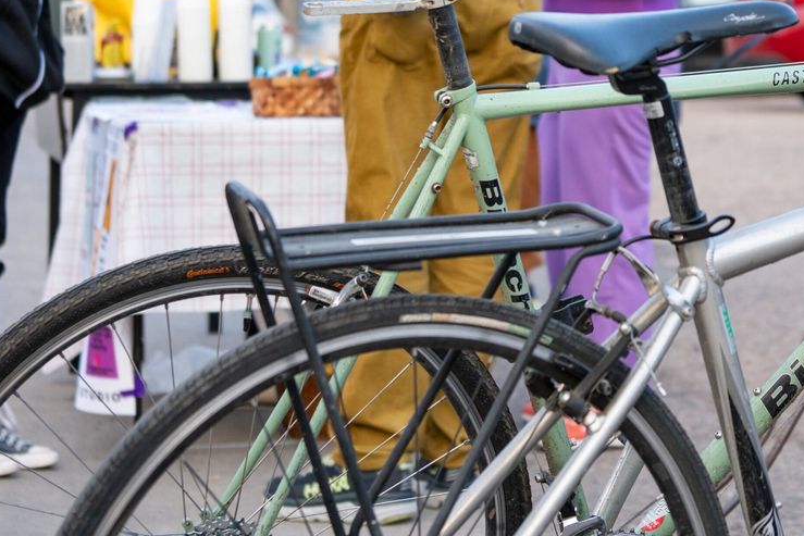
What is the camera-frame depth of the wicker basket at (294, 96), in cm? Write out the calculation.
Edges: (250, 97), (340, 95)
Real size parallel to the image plane ≈ 24.9 cm
Size in pixels = √((340 − 250)² + (97 − 95)²) = 90 px
Focal length ≈ 1590 px
Depth = focal length × real size / size in pixels = 1590 × 24.9 / 90 = 439.9 cm
